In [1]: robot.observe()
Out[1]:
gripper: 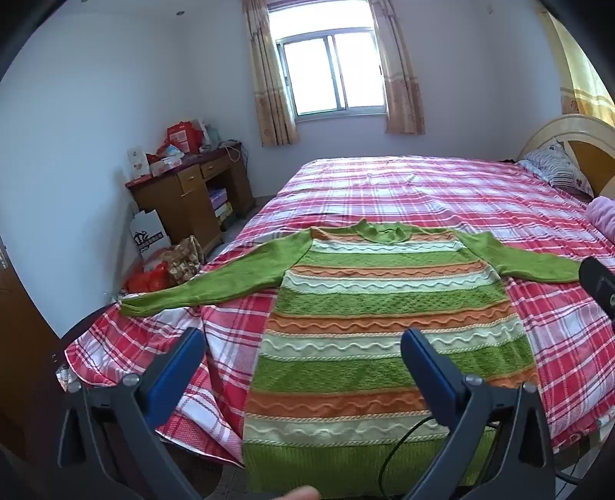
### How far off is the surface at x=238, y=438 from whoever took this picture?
23 centimeters

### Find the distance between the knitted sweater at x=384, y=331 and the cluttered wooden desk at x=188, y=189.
167 centimeters

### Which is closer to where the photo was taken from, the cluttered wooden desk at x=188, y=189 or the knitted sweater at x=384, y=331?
the knitted sweater

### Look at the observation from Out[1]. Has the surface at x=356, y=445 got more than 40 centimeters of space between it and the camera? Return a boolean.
false

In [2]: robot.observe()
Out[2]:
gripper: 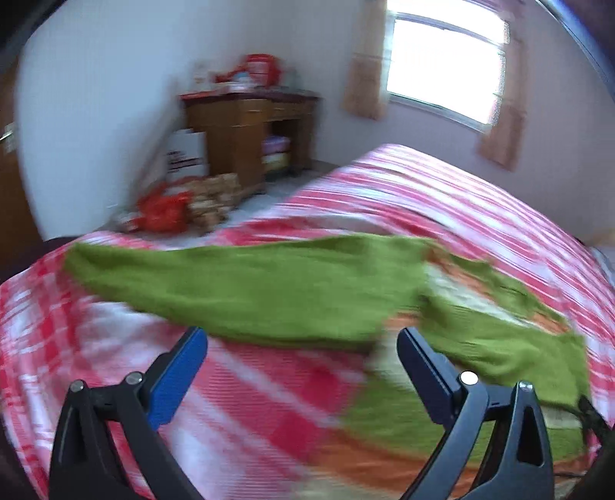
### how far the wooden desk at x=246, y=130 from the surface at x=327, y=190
117 centimeters

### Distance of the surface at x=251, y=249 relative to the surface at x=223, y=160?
137 centimeters

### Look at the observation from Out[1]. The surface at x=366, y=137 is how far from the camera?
200 centimeters

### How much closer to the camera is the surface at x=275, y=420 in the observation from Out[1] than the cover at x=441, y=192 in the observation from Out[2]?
32 centimeters

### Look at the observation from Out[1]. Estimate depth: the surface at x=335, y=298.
37 centimeters

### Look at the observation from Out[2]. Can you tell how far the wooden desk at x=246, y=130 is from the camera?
130 centimeters

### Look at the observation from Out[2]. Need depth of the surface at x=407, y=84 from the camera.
149 centimeters

